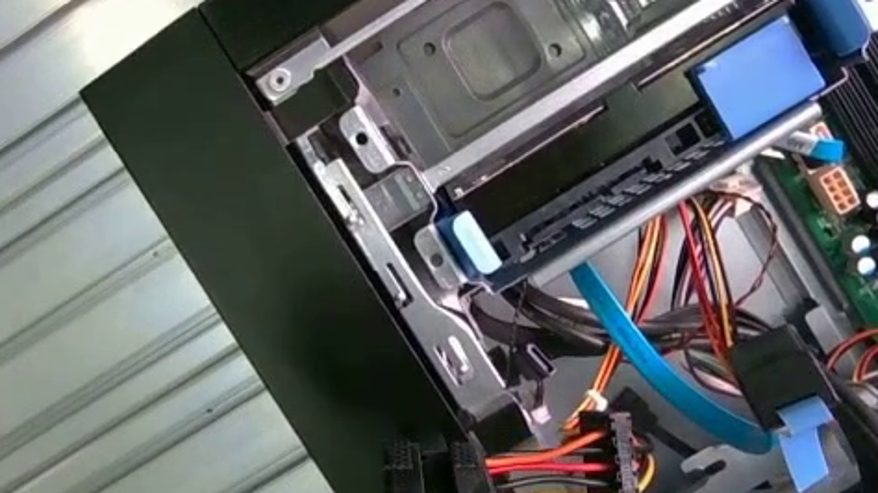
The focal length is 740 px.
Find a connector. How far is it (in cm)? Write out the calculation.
Location: (832, 186)
Edges: (825, 171), (846, 214)
Size in pixels = sqrt((846 - 825)^2 + (214 - 171)^2) = 48 px
Actual size ≈ 2.1 cm
Distance = focal length * actual size / size in pixels = 740 * 2.1 / 48 = 32.4 cm
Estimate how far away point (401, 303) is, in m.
0.18
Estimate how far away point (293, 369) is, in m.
0.18
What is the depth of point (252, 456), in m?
0.36
